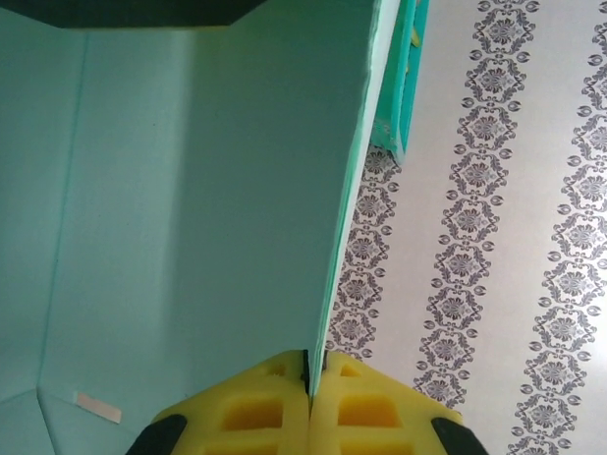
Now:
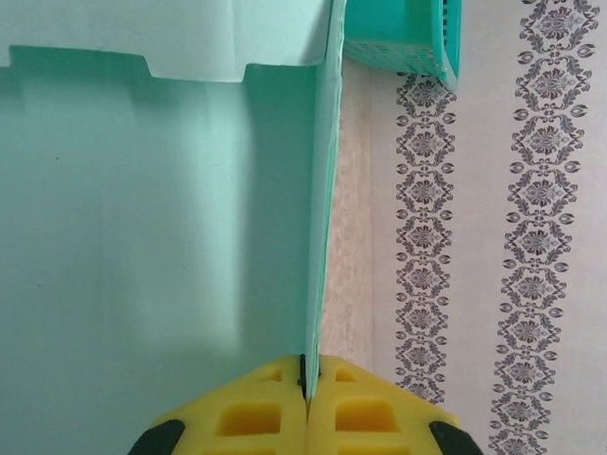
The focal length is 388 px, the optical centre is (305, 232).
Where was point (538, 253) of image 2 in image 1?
[454, 318]
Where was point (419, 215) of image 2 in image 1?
[356, 269]
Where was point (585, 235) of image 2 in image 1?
[494, 307]
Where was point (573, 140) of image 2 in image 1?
[490, 223]
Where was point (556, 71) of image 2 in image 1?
[482, 165]
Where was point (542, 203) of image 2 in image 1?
[462, 274]
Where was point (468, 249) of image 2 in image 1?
[395, 306]
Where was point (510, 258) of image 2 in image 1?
[430, 320]
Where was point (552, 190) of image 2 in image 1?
[470, 263]
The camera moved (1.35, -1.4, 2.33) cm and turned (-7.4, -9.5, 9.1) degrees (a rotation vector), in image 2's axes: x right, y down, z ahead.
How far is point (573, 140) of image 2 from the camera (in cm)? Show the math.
Match in image 1: (490, 223)
Lens distortion: small
With the camera's turn undone = (490, 223) rotated by (7.4, 9.5, -9.1) degrees = (572, 131)
Disparity in y = 131 - 140 = -9 px, too small to triangulate
Estimated depth ~ 42.0 cm
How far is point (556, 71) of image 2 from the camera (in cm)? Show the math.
Match in image 1: (482, 165)
Lens distortion: small
With the camera's turn undone = (482, 165) rotated by (7.4, 9.5, -9.1) degrees = (556, 66)
Disparity in y = 66 - 71 = -5 px, too small to triangulate
Estimated depth ~ 41.1 cm
